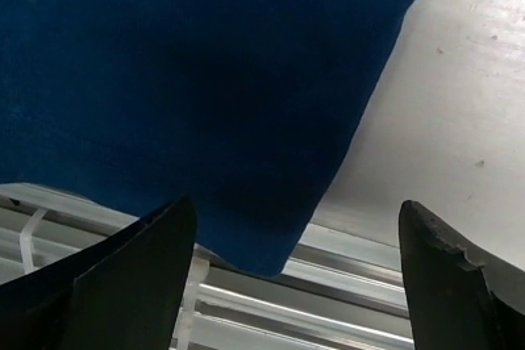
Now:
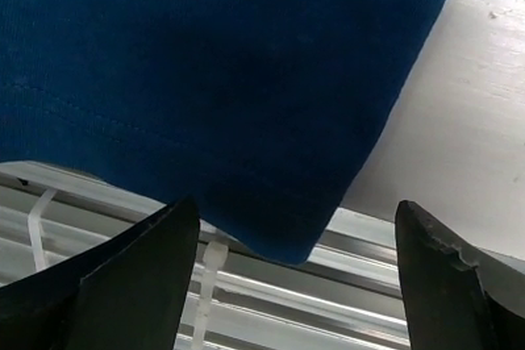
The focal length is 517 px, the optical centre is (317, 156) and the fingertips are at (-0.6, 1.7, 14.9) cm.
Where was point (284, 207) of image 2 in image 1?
[258, 224]
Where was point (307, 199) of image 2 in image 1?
[282, 212]
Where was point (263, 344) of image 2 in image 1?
out of view
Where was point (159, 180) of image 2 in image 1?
[143, 199]
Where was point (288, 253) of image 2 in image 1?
[265, 263]
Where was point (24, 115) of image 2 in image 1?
[19, 141]
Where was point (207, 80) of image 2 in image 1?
[186, 109]
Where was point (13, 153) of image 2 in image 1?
[8, 175]
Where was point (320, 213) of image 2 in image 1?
[294, 225]
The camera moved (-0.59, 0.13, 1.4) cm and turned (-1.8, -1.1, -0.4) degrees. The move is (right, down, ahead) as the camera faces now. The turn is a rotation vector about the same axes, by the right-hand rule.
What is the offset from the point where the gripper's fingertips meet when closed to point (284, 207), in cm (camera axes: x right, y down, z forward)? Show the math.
Same point in image 1: (258, 224)
Lens distortion: small
Corrected for the turn = (258, 224) rotated by (1.8, 1.1, 0.4) degrees = (268, 207)
Parallax in x = 268 − 284 = -16 px
Pixels from centre = 268 − 317 = -49 px
Depth = (focal length × move right − pixels from centre × move ahead) / parallax = (517 × (-0.59) − (-49) × 1.4) / (-16) = (-305.03 − (-68.6)) / (-16) = -236.43 / (-16) = 14.8 cm
Right of the camera = (x − centre x) × depth / focal length = (284 − 317) × 14.8 / 517 = -0.9 cm
Down from the camera = (y − centre y) × depth / focal length = (207 − 156) × 14.8 / 517 = 1.5 cm
Offset = (right, down, depth) − fingertips = (-0.9, 1.5, 14.8) − (-0.6, 1.7, 14.9) = (-0.3, -0.2, -0.1) cm
Between the fingers? yes
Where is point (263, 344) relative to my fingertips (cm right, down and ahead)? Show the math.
Same point in image 1: out of view, so can't triangulate
Depth by eye ≈ 20.9 cm
Right of the camera = (x − centre x) × depth / focal length = (263 − 317) × 20.9 / 517 = -2.2 cm
Down from the camera = (y − centre y) × depth / focal length = (344 − 156) × 20.9 / 517 = 7.6 cm
Offset = (right, down, depth) − fingertips = (-2.2, 7.6, 20.9) − (-0.6, 1.7, 14.9) = (-1.6, 5.9, 6.0) cm
Between the fingers? no
